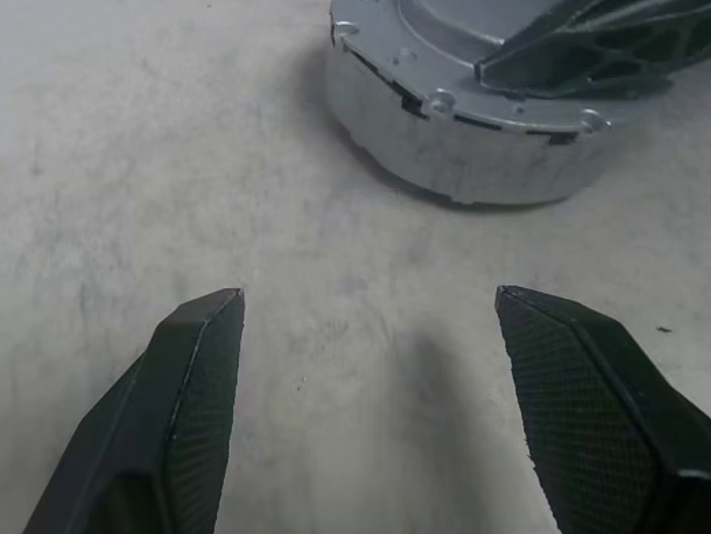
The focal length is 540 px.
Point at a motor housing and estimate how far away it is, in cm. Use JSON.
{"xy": [460, 153], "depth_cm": 12.5}
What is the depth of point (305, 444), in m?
0.103
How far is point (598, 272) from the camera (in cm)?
13.3
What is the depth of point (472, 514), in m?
0.097
